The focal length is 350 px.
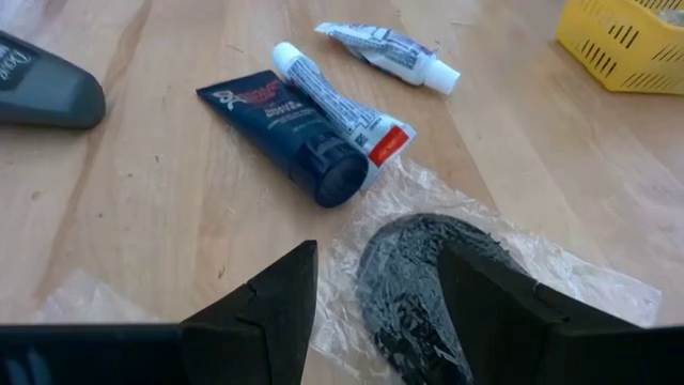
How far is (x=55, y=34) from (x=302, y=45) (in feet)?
0.47

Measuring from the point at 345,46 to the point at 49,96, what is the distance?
16.3cm

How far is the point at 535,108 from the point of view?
240mm

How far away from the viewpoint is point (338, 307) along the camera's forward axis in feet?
0.41

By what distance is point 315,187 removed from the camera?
13.9 cm

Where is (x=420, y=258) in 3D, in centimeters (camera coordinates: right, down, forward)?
(3.1, 2.5, 14.1)

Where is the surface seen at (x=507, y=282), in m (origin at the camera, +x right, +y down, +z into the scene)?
(0.035, 0.019, 0.075)

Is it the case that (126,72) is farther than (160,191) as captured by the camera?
Yes

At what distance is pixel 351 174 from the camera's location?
0.14 meters

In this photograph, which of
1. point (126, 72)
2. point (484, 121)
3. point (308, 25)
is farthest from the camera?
point (308, 25)

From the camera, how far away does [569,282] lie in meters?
0.15

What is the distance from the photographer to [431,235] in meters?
0.15

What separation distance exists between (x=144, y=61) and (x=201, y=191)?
0.10 meters

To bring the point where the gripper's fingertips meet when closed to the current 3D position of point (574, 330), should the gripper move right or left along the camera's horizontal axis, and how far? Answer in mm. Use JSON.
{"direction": "right", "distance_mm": 26}

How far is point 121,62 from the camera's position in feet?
0.63

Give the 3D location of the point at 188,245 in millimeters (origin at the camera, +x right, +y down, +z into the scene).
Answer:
(-59, 19, 132)

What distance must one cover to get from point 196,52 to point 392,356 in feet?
0.65

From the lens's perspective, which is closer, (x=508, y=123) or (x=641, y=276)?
(x=641, y=276)

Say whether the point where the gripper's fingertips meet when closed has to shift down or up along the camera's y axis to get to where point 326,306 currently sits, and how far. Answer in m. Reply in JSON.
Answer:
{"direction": "down", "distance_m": 0.022}

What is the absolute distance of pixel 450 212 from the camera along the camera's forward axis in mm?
164

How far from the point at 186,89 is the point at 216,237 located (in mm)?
96

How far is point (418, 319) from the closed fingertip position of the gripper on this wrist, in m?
0.03

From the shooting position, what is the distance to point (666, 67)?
9.95 inches

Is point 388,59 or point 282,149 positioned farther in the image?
point 388,59

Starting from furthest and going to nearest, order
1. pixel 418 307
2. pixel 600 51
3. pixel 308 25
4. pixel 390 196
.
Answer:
1. pixel 600 51
2. pixel 308 25
3. pixel 390 196
4. pixel 418 307

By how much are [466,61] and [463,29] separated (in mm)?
55

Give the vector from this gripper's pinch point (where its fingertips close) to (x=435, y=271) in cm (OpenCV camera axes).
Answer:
(2.6, 1.1, 2.9)
